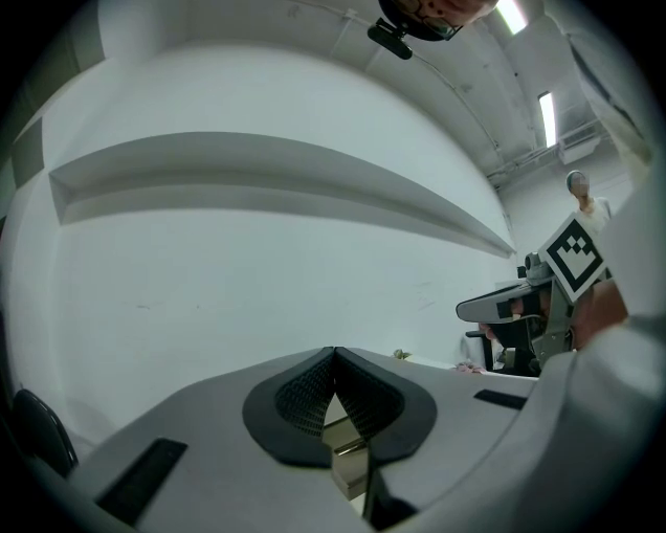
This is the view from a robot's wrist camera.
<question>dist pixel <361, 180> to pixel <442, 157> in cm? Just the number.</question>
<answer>84.5</answer>
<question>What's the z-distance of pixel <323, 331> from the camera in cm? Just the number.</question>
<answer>45.7</answer>
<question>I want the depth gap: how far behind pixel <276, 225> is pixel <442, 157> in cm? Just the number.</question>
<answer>39.0</answer>
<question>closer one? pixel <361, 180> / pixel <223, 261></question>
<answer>pixel <223, 261></answer>
